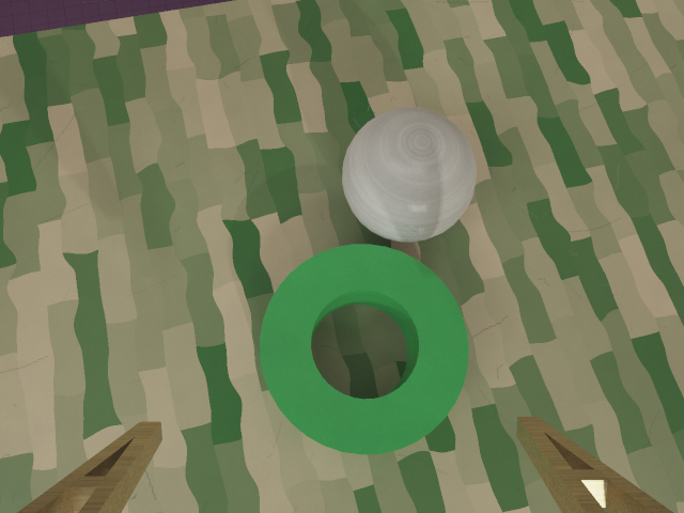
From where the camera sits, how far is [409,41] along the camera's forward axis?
0.215 metres

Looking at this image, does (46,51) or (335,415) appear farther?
(46,51)

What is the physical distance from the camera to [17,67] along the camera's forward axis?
0.653ft

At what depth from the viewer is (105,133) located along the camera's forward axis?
19.3cm

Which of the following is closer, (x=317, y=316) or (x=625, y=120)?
(x=317, y=316)

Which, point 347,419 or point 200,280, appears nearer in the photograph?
point 347,419

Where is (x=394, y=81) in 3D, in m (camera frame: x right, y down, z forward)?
(0.021, -0.068, 0.208)

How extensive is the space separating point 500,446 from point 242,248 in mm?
106

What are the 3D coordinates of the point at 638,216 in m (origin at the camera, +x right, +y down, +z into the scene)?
(0.110, -0.015, 0.197)

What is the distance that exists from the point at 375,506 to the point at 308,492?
0.068 ft

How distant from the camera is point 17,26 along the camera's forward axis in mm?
1002

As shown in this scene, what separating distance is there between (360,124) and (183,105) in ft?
0.219

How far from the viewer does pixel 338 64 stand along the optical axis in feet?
0.686

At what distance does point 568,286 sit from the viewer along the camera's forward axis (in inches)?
7.35

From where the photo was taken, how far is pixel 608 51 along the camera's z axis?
0.722 feet

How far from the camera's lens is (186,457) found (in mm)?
161

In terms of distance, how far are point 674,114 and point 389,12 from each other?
0.122m
